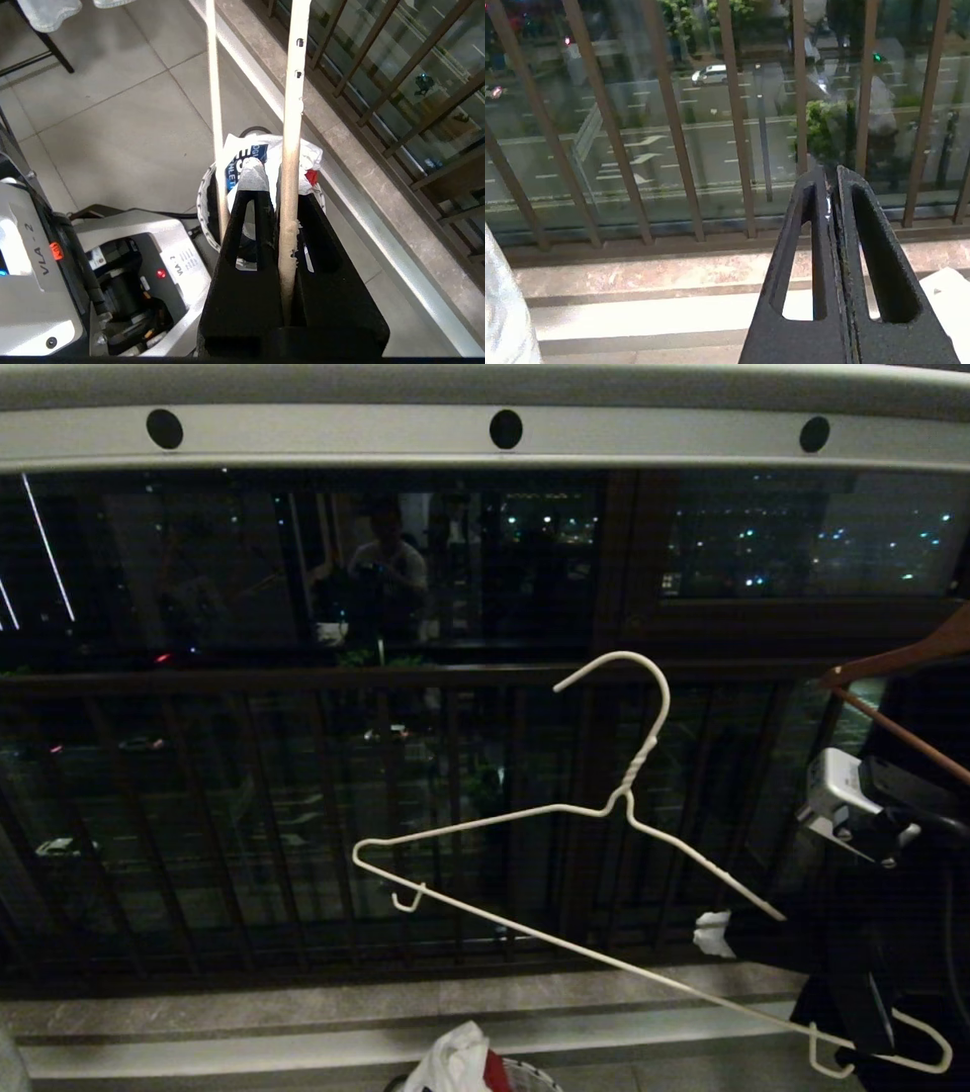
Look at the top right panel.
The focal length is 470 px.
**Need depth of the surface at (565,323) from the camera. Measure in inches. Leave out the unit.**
50.9

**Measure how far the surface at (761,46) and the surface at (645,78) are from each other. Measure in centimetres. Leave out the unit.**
23.1

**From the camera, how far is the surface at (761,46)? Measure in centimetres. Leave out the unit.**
86.1

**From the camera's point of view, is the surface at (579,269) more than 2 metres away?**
nope

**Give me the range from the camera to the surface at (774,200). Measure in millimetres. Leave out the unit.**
1118

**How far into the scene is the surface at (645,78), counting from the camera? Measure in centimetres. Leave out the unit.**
92.1

